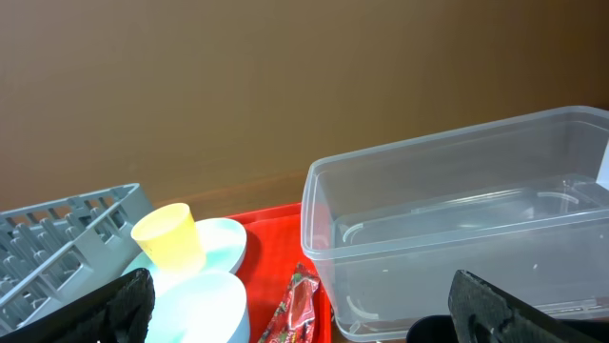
<question>Need to move the gripper away from the cup — which way sideways should it go?</question>
<answer>Right.</answer>
<question>Getting the red tray at x=273, y=252 to the cup means moving it which way on screen, right or left?</question>
<answer>Left.</answer>
